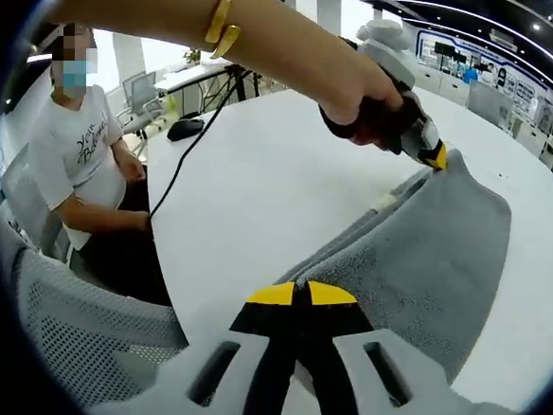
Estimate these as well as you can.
What's the camera depth reading for point 270,150? (Unit: mm) -> 338 mm
Is point 293,114 or the table at 268,181 the nearer one? -> The table at 268,181
Along the viewing direction, how far away is point 328,239? (Unit: mm) -> 206 mm
please estimate depth for point 448,114
(Unit: mm) -> 461 mm
